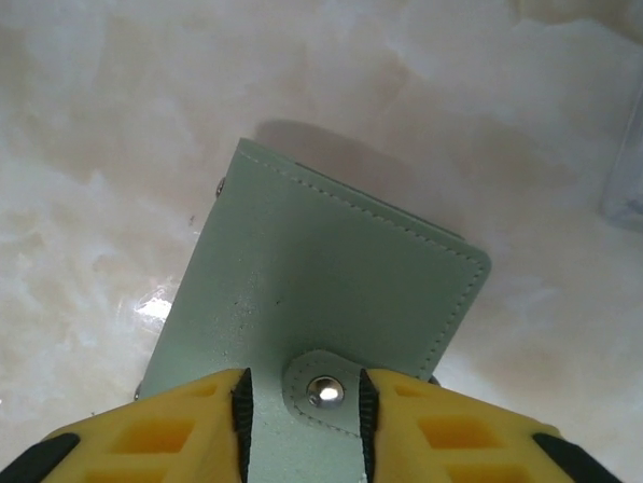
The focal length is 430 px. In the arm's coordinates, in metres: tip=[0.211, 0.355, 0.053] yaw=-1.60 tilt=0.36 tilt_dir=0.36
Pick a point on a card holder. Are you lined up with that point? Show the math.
Card holder: at (325, 256)
Spot straight below the gripper: (316, 352)
Offset right in the picture ≈ 0.002 m
Offset up in the picture ≈ 0.026 m
Picture right, in the arm's axes = (cos(yaw), sin(yaw)) = (cos(-1.60), sin(-1.60)) = (-0.029, -1.000)
Picture up, in the arm's axes = (-sin(yaw), cos(yaw)) = (1.000, -0.029)
Move = offset right · picture right + offset up · picture up = 0.002 · (-0.029, -1.000) + 0.026 · (1.000, -0.029) = (0.026, -0.003) m
Target = tip + move = (0.211, 0.355) + (0.026, -0.003) = (0.237, 0.352) m
Length of the move = √(0.026² + (-0.003)²) = 0.026 m
Lined up (within 0.02 m)? 0.026 ≥ 0.02, so no
